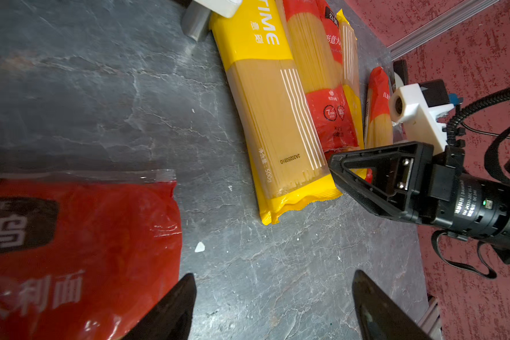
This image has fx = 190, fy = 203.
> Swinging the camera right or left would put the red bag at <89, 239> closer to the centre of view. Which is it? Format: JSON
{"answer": "left"}
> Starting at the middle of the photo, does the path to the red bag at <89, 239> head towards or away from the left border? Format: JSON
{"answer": "towards"}
